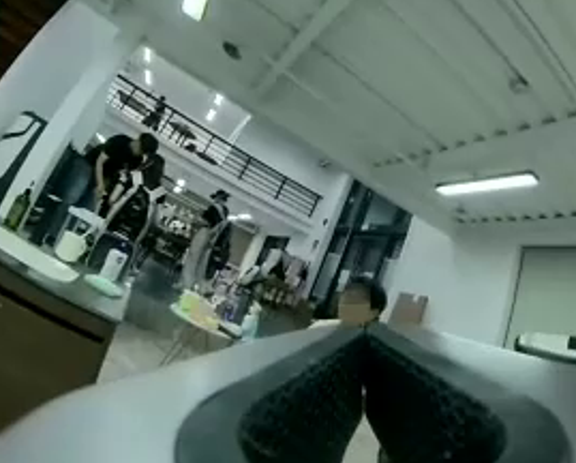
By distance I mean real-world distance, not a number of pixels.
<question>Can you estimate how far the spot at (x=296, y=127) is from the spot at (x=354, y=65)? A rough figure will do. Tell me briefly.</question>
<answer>About 1.3 meters apart.</answer>
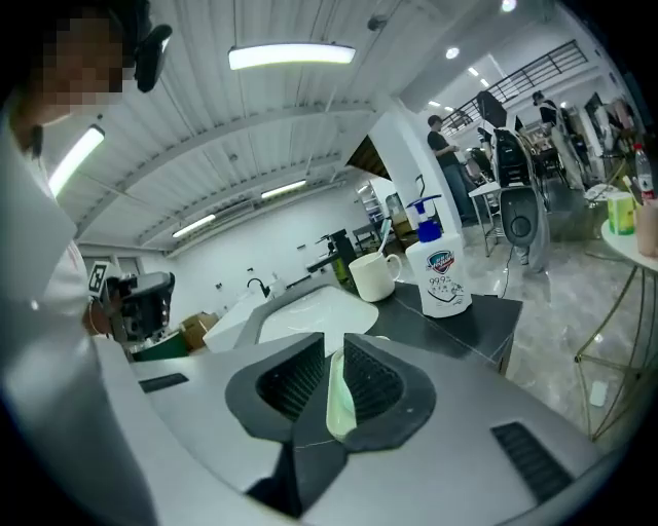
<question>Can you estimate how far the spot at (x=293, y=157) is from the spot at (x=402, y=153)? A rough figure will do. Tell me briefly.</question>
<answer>About 2.3 meters apart.</answer>
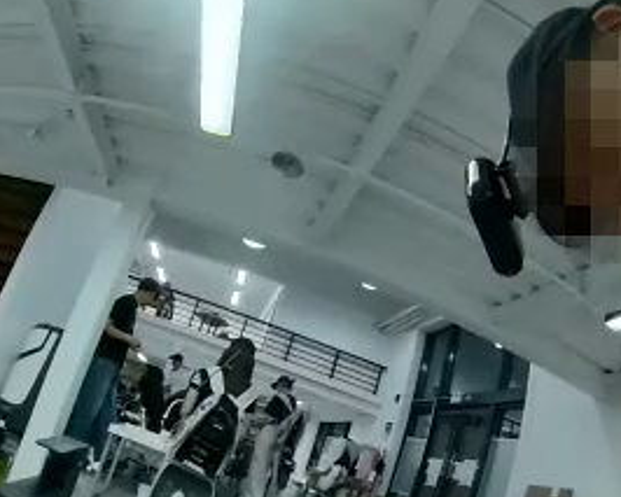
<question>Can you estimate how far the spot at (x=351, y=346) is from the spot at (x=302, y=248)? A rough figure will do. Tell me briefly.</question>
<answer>About 3.0 meters apart.</answer>
